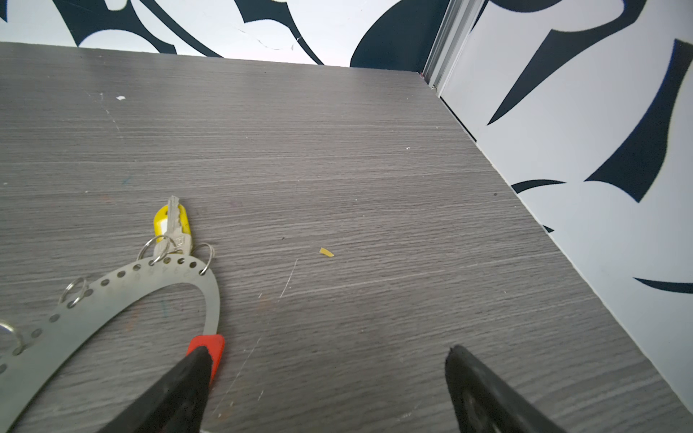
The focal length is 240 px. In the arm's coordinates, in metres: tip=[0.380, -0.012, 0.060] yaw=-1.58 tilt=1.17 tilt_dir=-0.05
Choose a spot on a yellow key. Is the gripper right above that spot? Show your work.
Yellow key: at (172, 224)
Going straight down, the gripper lands at: (318, 380)
Offset right in the image ≈ -0.106 m
Offset up in the image ≈ 0.086 m
Image right, in the arm's axes = (cos(yaw), sin(yaw)) = (cos(-1.58), sin(-1.58)) = (-0.009, -1.000)
Image up, in the arm's axes = (-sin(yaw), cos(yaw)) = (1.000, -0.009)
Move = offset right × image right + offset up × image up = -0.106 × (-0.009, -1.000) + 0.086 × (1.000, -0.009) = (0.087, 0.105) m
New position = tip + move = (0.380, -0.012) + (0.087, 0.105) = (0.467, 0.093) m
Length of the move = √(0.087² + 0.105²) = 0.136 m
Lined up (within 0.02 m)? 0.136 ≥ 0.02, so no
